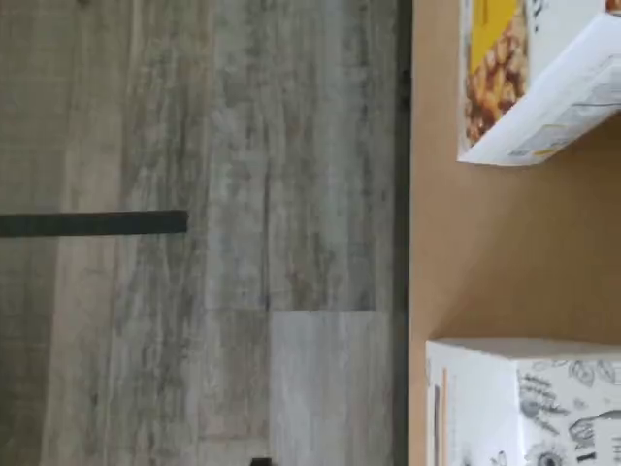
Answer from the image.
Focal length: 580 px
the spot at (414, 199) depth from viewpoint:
403 mm
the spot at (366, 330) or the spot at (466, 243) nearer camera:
the spot at (466, 243)
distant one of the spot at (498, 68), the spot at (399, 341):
the spot at (399, 341)
